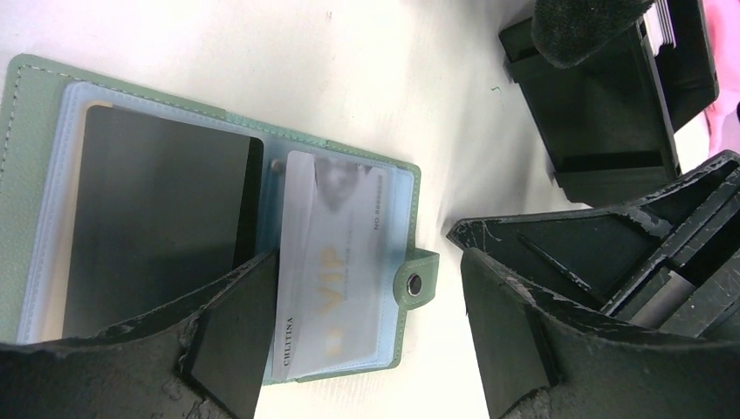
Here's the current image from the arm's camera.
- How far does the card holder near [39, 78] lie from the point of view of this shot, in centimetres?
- 11.0 cm
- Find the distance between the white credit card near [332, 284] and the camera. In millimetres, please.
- 156 mm
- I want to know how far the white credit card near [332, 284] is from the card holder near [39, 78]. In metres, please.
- 0.116 m
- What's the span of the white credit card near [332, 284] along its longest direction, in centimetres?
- 8.7 cm
